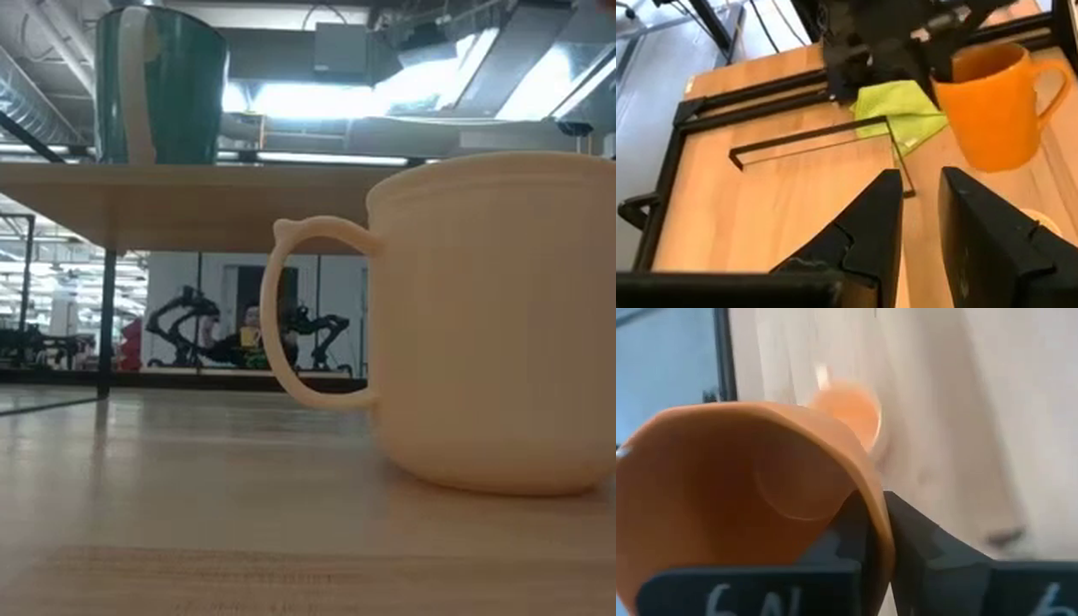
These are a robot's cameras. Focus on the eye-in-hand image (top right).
Prompt: Are my finger tips less than 50 cm off from the held mug at pixel x=994, y=108? Format: JSON
Response: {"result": true}

